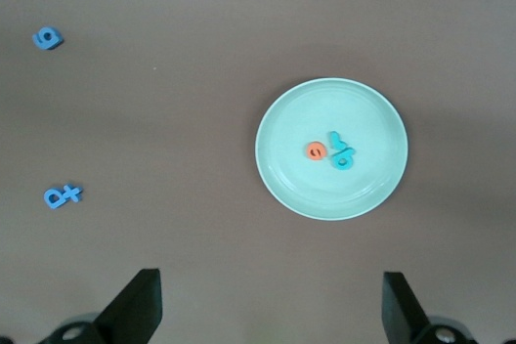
The TCP must translate sideways to align with the smooth round green plate at column 321, row 107, by 1.6 inches to the right.
As far as I can tell, the smooth round green plate at column 321, row 107 is 19.6 inches from the camera.
In the wrist camera image, the vertical offset of the smooth round green plate at column 321, row 107 from the gripper's pointing line is 2.6 inches up.
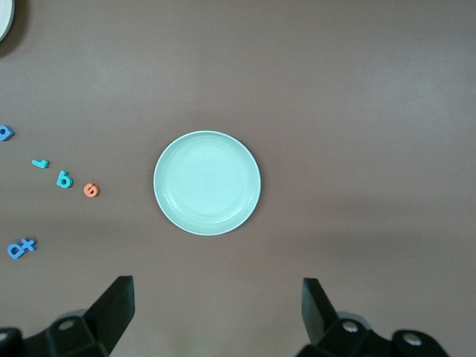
The TCP must translate sideways to align with the blue plate at column 207, row 181, by 1.9 inches to the left.
As far as I can tell, the blue plate at column 207, row 181 is 21.7 inches from the camera.
In the wrist camera image, the vertical offset of the blue plate at column 207, row 181 from the gripper's pointing line is 0.4 inches up.
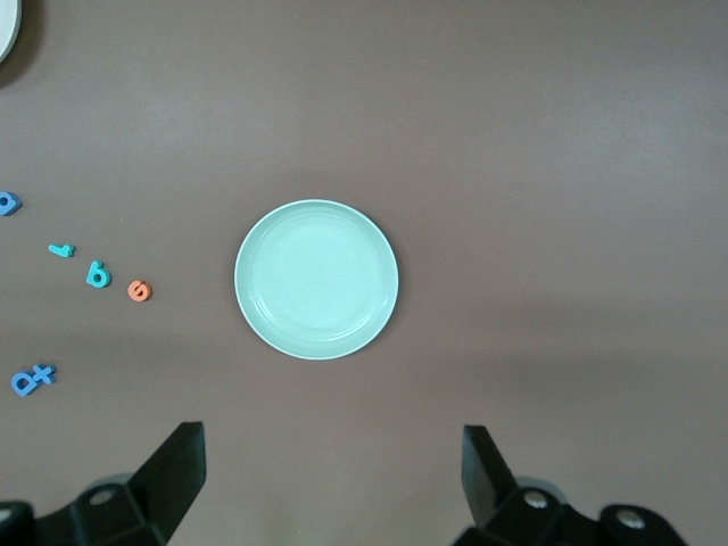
The TCP must translate sideways to align with the green plate at column 316, row 279, by 1.9 inches to the left.
As far as I can tell, the green plate at column 316, row 279 is 21.7 inches from the camera.
In the wrist camera image, the vertical offset of the green plate at column 316, row 279 from the gripper's pointing line is 0.3 inches up.
